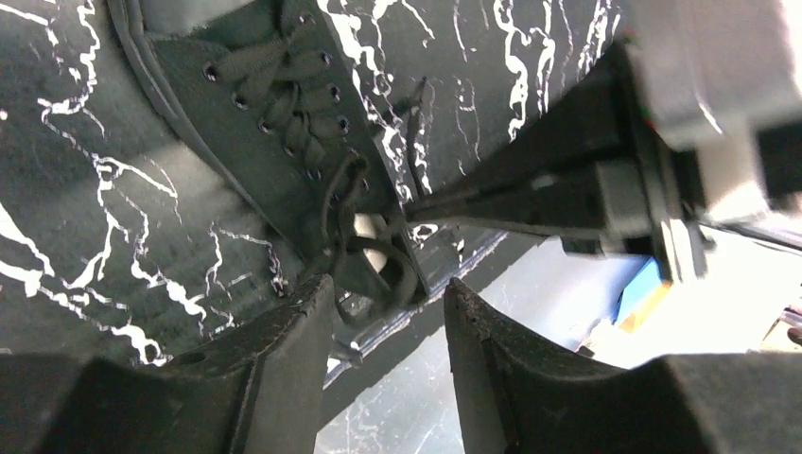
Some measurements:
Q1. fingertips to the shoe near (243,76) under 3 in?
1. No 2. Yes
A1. 1. No

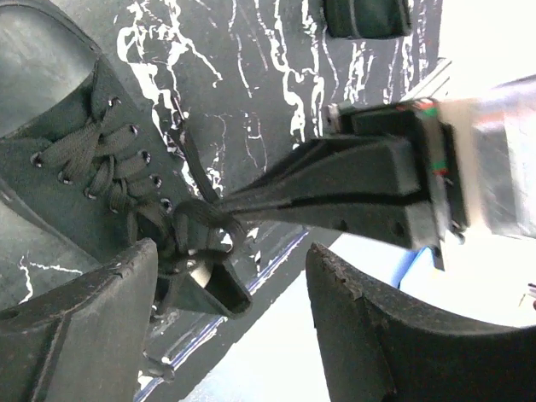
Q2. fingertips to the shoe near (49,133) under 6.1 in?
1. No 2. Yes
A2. 2. Yes

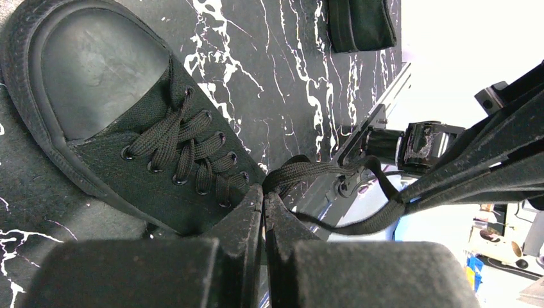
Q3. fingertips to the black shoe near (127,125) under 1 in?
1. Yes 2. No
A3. 2. No

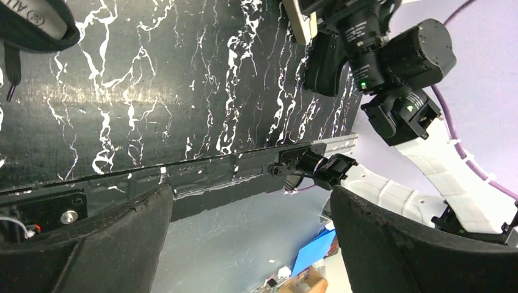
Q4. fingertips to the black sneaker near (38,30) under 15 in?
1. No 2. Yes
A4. 2. Yes

